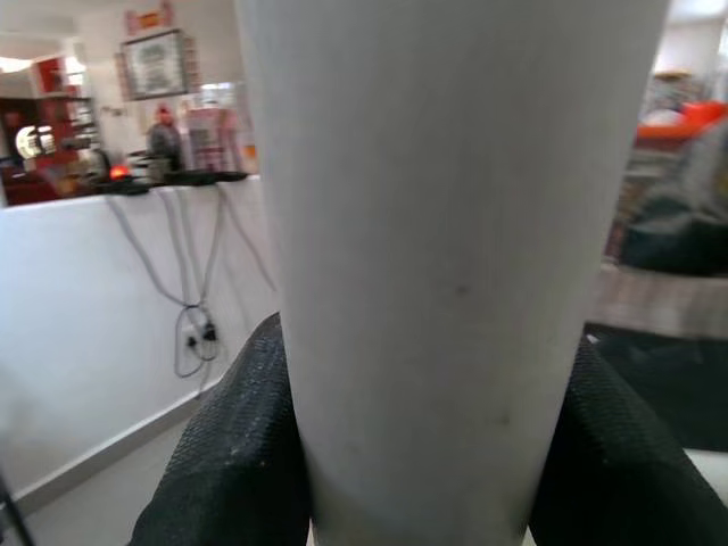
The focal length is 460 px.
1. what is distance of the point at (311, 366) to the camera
approximately 5.5 cm
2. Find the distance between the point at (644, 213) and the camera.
approximately 93.0 cm
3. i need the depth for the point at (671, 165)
approximately 90.0 cm
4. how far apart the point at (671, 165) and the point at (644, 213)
approximately 10.1 cm
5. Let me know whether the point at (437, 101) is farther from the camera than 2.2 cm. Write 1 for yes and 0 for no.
1
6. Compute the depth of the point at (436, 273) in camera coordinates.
approximately 5.3 cm
